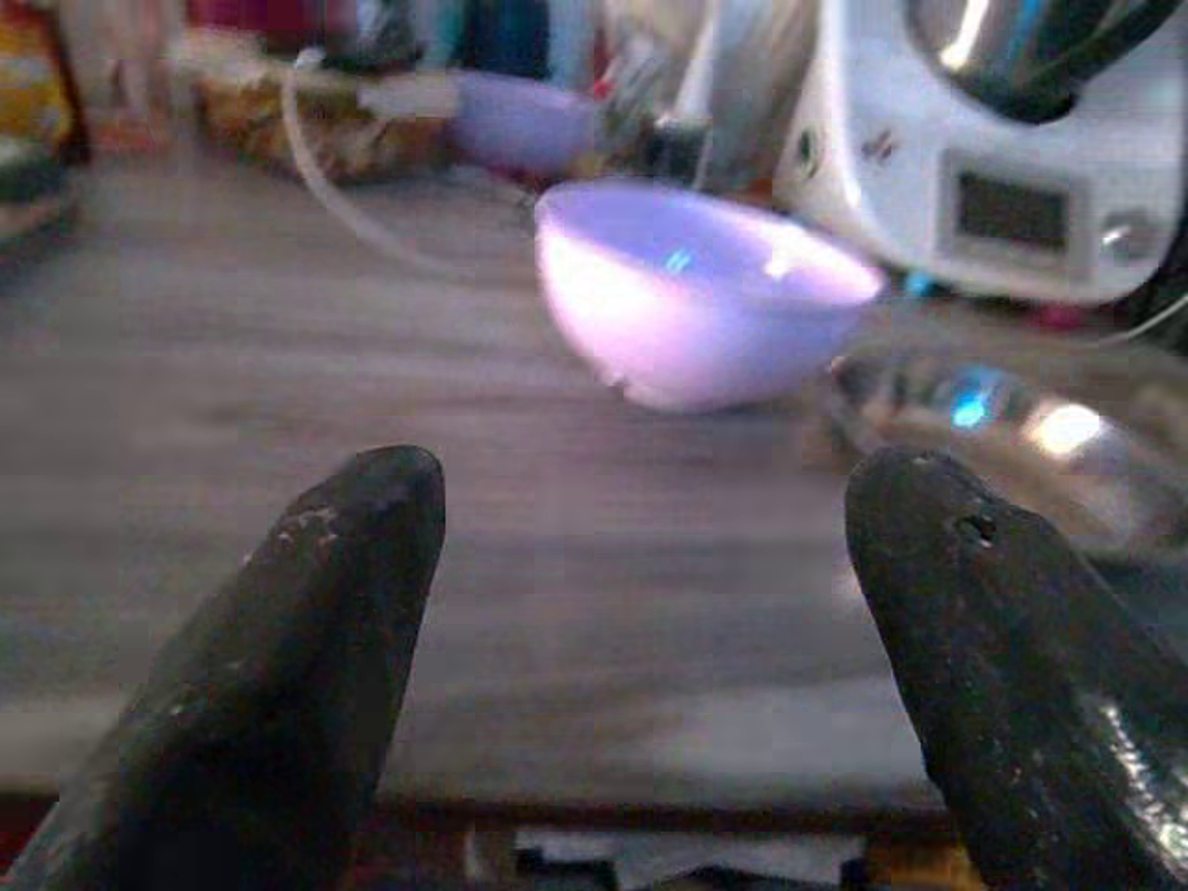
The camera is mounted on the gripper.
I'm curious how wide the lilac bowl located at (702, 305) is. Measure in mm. 124
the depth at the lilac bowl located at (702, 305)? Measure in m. 0.27
